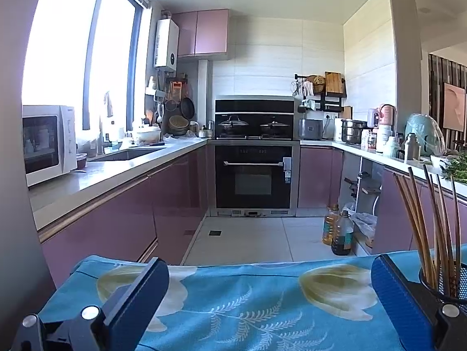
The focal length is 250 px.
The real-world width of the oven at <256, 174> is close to 0.83 meters.
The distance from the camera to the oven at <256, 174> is 2.50 meters.
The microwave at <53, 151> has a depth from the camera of 0.60 meters.
